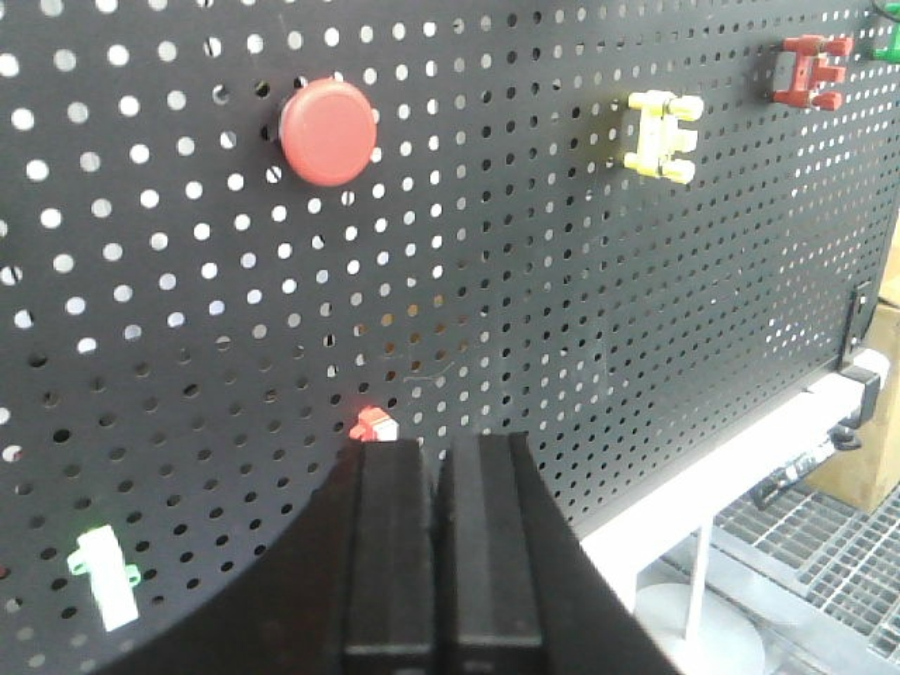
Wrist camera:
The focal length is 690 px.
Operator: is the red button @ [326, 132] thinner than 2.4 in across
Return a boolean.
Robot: True
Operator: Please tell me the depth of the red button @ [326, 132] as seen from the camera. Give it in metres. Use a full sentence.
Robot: The red button @ [326, 132] has a depth from the camera of 0.252 m.
